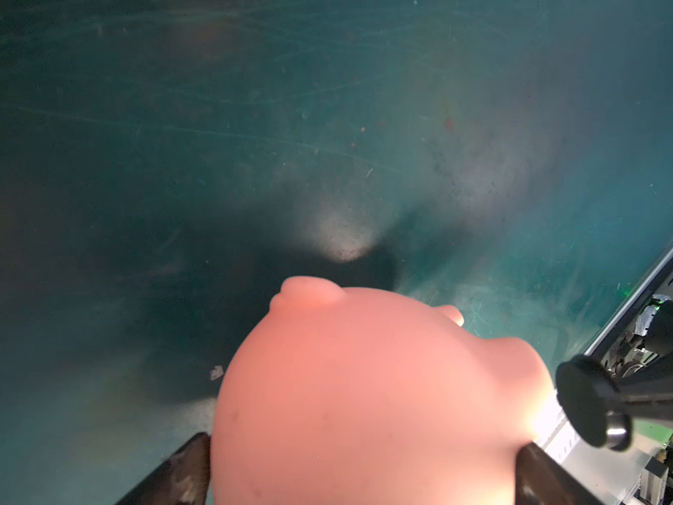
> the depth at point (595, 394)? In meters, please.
0.113 m
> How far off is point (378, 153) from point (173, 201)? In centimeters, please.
8.9 cm
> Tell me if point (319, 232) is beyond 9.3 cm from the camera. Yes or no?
Yes
